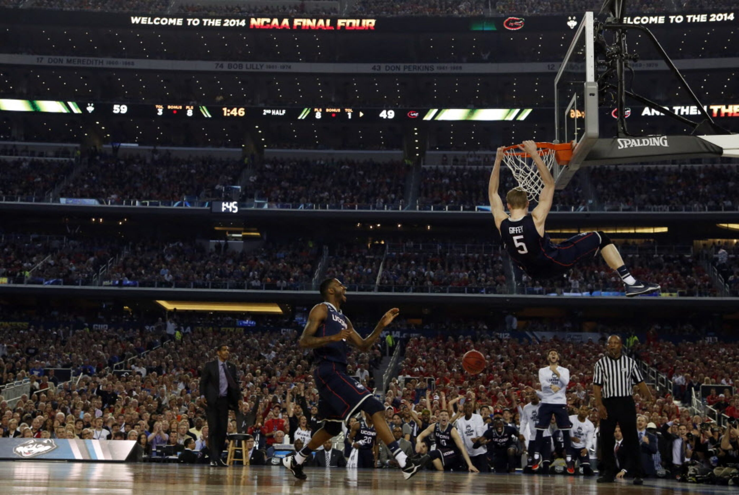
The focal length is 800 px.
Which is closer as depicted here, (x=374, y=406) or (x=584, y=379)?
(x=374, y=406)

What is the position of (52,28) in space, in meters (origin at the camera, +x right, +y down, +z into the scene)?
(-18.93, -13.07, 47.94)

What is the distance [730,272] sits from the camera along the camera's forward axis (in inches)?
1517

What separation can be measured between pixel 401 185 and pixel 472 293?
379 inches

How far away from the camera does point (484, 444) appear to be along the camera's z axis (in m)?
15.9

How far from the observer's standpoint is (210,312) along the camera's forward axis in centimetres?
4394

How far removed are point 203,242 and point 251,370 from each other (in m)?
19.5

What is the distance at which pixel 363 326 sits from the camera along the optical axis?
4100 centimetres

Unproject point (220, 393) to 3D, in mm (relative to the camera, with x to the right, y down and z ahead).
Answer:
(-2496, 2445, 13484)

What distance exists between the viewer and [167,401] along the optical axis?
23.8 metres

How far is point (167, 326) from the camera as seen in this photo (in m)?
39.2

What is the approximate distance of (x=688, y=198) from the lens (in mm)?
41781

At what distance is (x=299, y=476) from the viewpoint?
9.63 meters

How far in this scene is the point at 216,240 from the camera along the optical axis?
46.4 metres

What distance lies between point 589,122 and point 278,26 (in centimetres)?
3774

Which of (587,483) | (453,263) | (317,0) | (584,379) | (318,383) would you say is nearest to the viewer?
(318,383)

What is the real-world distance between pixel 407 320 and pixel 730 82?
2305cm

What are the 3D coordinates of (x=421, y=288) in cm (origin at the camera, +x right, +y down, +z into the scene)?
(256, 199, 3922)

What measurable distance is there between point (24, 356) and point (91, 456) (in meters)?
20.5

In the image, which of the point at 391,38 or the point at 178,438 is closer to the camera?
the point at 178,438

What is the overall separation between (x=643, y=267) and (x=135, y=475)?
113 ft

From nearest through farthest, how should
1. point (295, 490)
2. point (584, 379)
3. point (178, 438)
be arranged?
1. point (295, 490)
2. point (178, 438)
3. point (584, 379)

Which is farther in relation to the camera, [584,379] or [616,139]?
[584,379]
